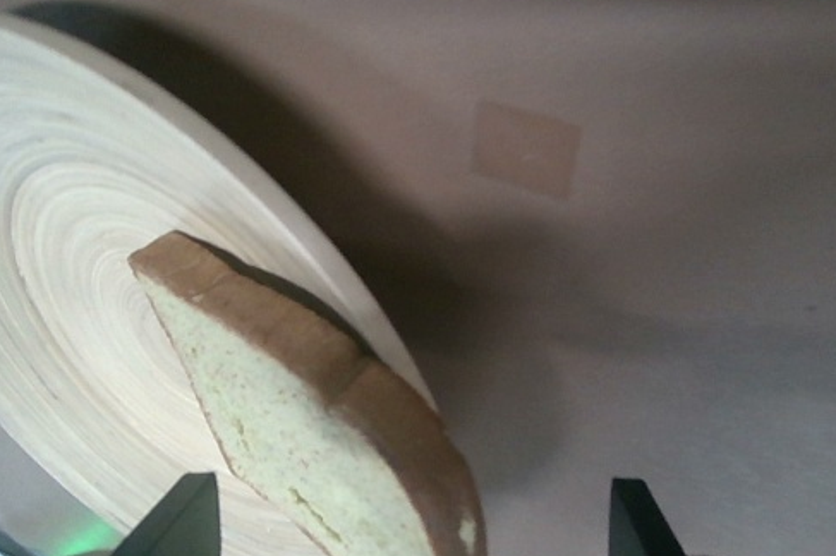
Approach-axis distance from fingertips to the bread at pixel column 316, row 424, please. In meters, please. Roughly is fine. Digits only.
0.03
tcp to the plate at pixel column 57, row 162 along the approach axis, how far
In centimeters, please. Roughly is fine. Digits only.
9
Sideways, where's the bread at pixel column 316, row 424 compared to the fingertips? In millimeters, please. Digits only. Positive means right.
-31
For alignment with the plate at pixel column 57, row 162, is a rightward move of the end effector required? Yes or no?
No
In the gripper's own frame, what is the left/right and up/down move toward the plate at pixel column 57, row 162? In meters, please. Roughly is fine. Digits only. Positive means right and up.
-0.14, 0.08
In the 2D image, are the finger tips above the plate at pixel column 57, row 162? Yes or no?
No
